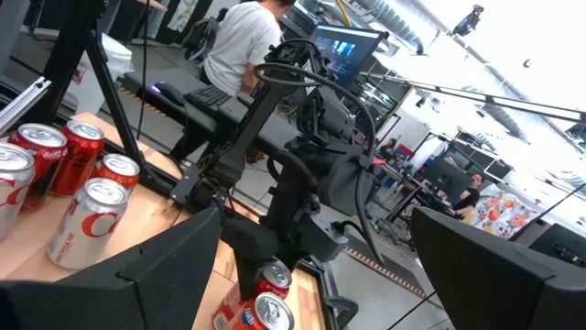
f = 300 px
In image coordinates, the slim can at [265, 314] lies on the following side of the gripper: left.
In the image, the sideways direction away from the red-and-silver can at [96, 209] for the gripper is right.
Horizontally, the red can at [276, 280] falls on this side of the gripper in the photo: left
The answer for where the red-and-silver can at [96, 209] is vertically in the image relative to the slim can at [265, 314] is up.
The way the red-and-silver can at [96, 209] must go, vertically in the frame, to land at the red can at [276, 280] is down.
